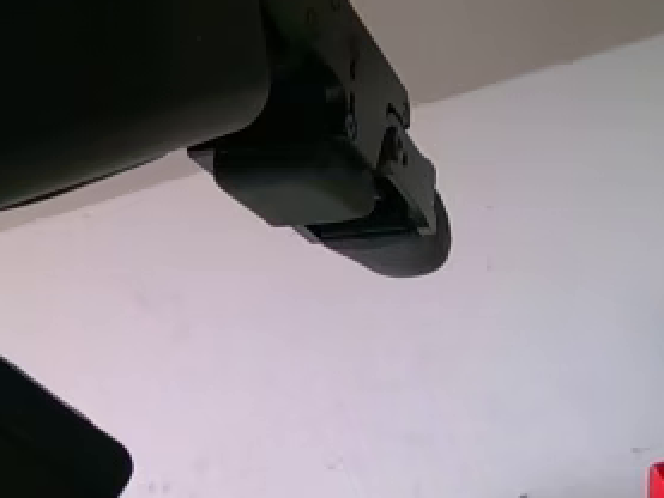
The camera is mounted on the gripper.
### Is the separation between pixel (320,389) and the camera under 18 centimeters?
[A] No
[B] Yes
[A] No

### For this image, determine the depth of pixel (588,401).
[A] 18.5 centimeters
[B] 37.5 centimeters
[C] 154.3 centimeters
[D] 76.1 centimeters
[B] 37.5 centimeters

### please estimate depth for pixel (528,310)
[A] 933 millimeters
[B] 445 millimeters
[B] 445 millimeters

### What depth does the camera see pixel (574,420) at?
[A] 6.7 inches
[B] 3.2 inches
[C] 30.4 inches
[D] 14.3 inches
[D] 14.3 inches

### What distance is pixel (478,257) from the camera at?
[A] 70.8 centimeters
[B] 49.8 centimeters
[B] 49.8 centimeters

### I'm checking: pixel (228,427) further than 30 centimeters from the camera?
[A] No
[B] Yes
[B] Yes

